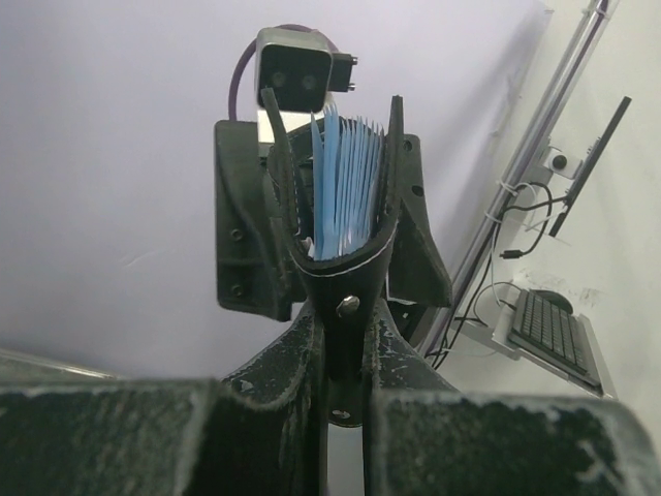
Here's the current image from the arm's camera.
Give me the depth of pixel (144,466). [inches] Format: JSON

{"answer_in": 1.2}

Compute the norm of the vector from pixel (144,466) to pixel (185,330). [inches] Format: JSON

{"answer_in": 33.4}

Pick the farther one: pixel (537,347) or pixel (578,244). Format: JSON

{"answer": "pixel (578,244)"}

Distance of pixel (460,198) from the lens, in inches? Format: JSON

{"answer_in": 33.0}

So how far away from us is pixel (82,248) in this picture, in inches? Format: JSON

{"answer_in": 30.3}

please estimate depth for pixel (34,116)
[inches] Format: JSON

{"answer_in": 27.4}

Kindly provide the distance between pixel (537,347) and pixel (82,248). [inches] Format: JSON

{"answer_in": 29.2}

